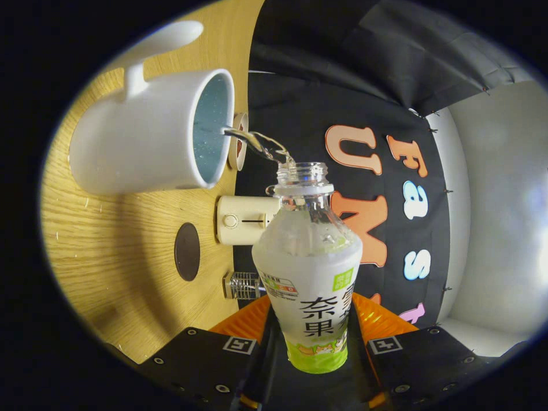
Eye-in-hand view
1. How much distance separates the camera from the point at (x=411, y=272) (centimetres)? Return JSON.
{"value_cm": 73.2}
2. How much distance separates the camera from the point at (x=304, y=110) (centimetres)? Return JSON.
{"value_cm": 78.2}
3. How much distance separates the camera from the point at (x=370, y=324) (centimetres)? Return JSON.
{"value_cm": 7.5}
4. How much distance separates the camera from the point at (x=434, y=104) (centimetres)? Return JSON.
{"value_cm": 85.6}
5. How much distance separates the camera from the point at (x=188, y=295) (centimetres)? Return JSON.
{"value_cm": 20.0}
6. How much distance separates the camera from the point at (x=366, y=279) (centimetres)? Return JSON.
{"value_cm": 67.4}
